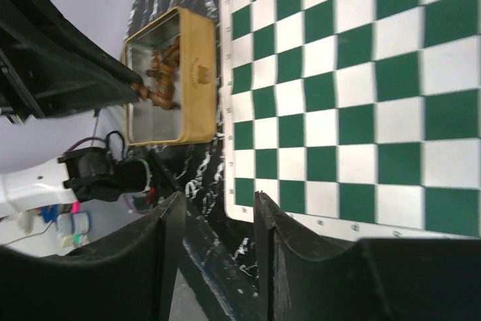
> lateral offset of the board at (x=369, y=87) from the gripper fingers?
Right 0.134 metres.
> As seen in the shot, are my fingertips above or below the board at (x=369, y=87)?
Below.
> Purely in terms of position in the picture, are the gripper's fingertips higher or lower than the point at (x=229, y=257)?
Higher.
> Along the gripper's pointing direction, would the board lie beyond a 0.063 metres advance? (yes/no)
Yes.
